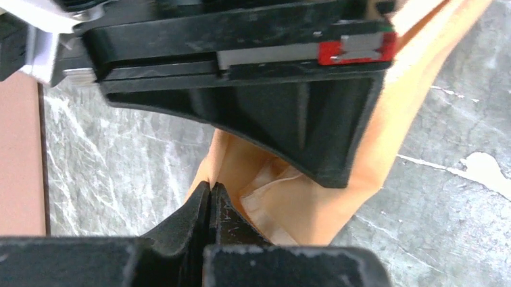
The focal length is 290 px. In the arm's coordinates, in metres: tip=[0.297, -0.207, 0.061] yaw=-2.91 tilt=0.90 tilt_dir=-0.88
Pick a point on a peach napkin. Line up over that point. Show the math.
Peach napkin: at (290, 205)
Spot straight below the gripper: (243, 176)
Error right in the picture ≈ 0.029 m
Error up in the picture ≈ -0.016 m
Picture right, in the arm's axes = (cos(yaw), sin(yaw)) = (cos(-2.91), sin(-2.91)) = (-0.973, -0.230)
Picture up, in the arm's axes = (-sin(yaw), cos(yaw)) = (0.230, -0.973)
Move = error right · picture right + error up · picture up = 0.029 · (-0.973, -0.230) + (-0.016) · (0.230, -0.973) = (-0.032, 0.009) m
Target = tip + move = (0.297, -0.207) + (-0.032, 0.009) = (0.265, -0.198) m
Distance to move = √((-0.032)² + 0.009²) = 0.033 m
Already lined up (within 0.02 m)? 0.033 ≥ 0.02, so no
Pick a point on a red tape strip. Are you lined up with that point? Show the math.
Red tape strip: at (329, 53)
Spot straight below the gripper: (243, 176)
Error right in the picture ≈ 0.062 m
Error up in the picture ≈ 0.052 m
Picture right, in the arm's axes = (cos(yaw), sin(yaw)) = (cos(-2.91), sin(-2.91)) = (-0.973, -0.230)
Picture up, in the arm's axes = (-sin(yaw), cos(yaw)) = (0.230, -0.973)
Move = error right · picture right + error up · picture up = 0.062 · (-0.973, -0.230) + 0.052 · (0.230, -0.973) = (-0.048, -0.065) m
Target = tip + move = (0.297, -0.207) + (-0.048, -0.065) = (0.249, -0.272) m
Distance to move = √((-0.048)² + (-0.065)²) = 0.081 m
Lined up (within 0.02 m)? 0.081 ≥ 0.02, so no
